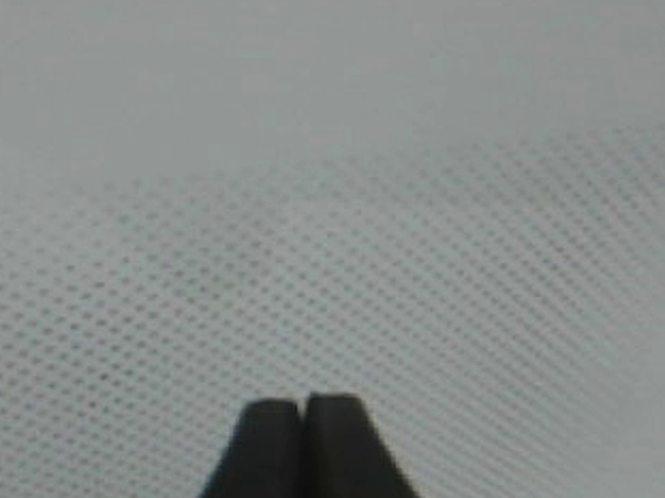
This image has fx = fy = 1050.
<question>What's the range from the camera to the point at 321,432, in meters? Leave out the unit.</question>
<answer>0.107</answer>
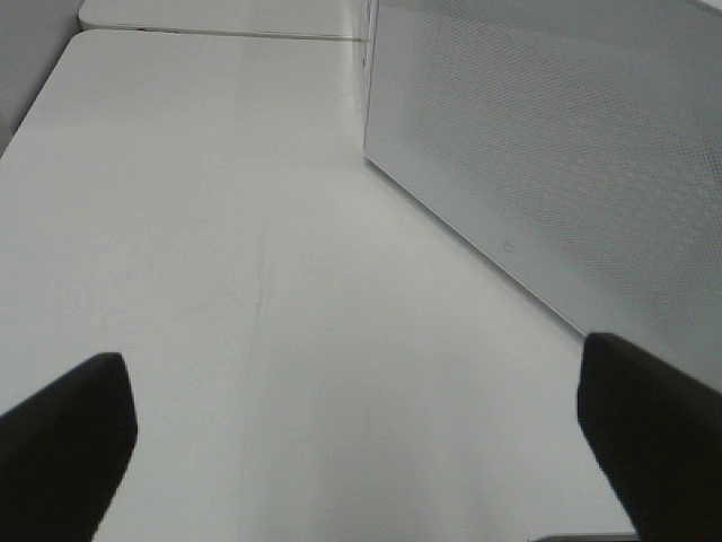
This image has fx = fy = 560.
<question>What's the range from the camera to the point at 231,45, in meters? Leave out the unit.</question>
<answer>0.660</answer>
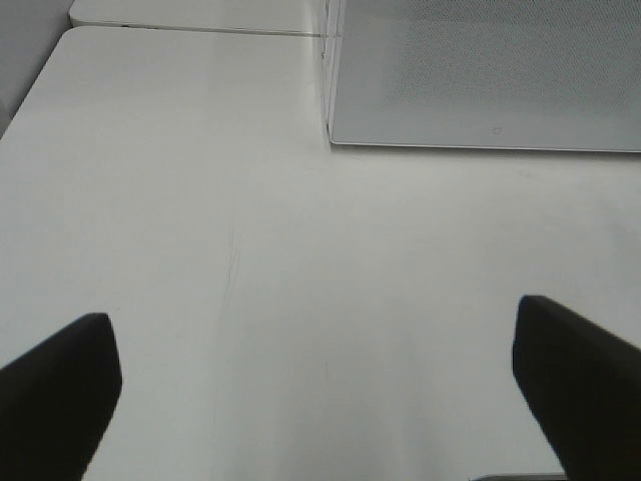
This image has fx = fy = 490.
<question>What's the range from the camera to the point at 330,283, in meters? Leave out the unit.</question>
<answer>0.425</answer>
